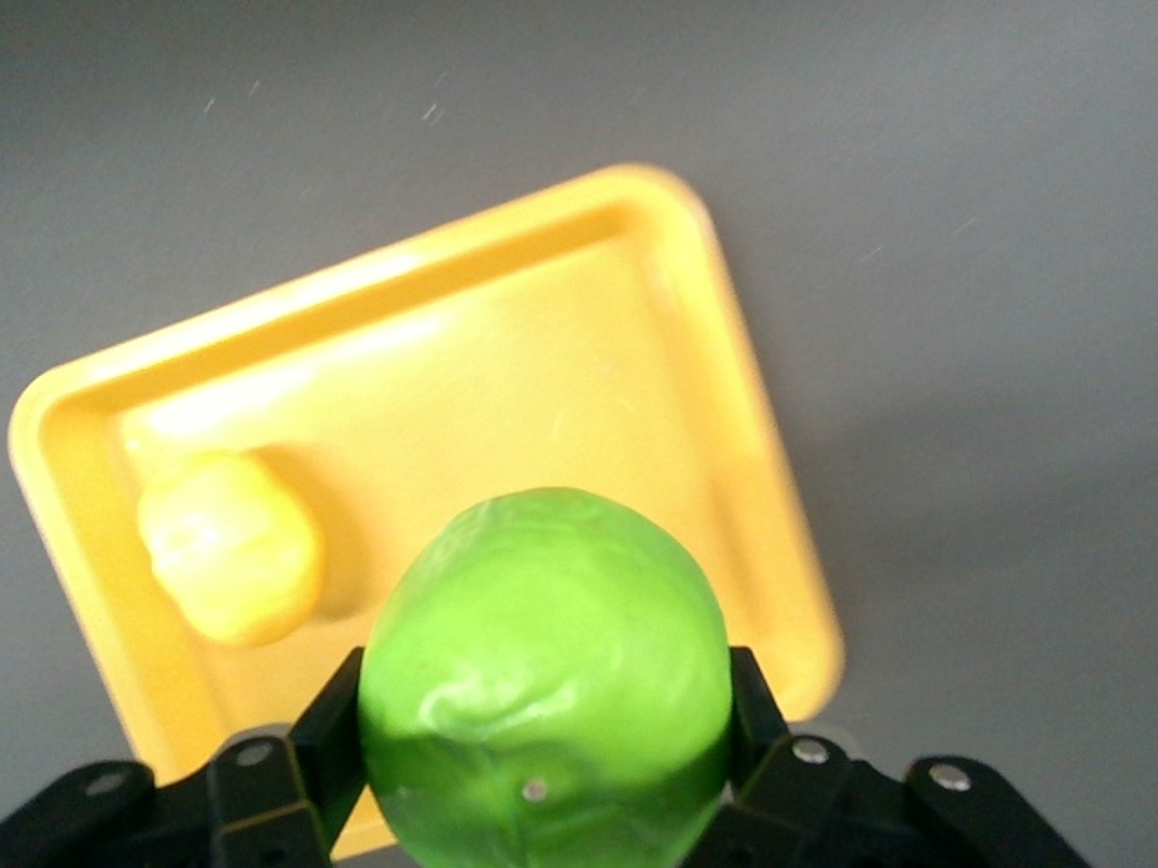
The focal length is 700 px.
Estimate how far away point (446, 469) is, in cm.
33.8
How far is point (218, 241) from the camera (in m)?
0.330
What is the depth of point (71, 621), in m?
0.351
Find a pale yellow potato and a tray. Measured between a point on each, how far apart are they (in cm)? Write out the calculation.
Pale yellow potato: pixel (230, 537), depth ~ 28.6 cm
Tray: pixel (552, 339), depth ~ 33.0 cm
Difference across the image ~ 15.7 cm
Depth difference = 33.0 - 28.6 = 4.4 cm
Distance = sqrt(difference across the image**2 + depth difference**2) = sqrt(15.7**2 + 4.4**2) = 16.3 cm
